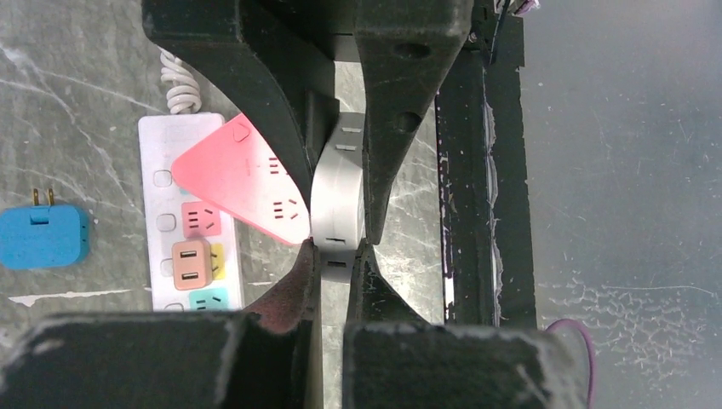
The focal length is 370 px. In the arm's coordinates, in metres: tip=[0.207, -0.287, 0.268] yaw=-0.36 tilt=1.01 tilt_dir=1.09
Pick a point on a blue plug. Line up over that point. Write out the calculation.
Blue plug: pixel (42, 236)
Where the gripper would land: (309, 248)
Error right in the picture ≈ -0.243 m
Error up in the picture ≈ 0.008 m
Picture right, in the arm's axes = (cos(yaw), sin(yaw)) = (cos(-0.36), sin(-0.36)) = (0.936, -0.352)
Picture up, in the arm's axes = (-sin(yaw), cos(yaw)) = (0.352, 0.936)
Move = error right · picture right + error up · picture up = -0.243 · (0.936, -0.352) + 0.008 · (0.352, 0.936) = (-0.225, 0.093) m
Target = tip + move = (0.207, -0.287) + (-0.225, 0.093) = (-0.018, -0.194) m
Distance to move = √((-0.225)² + 0.093²) = 0.243 m
Lined up already (within 0.02 m)? 0.243 ≥ 0.02, so no
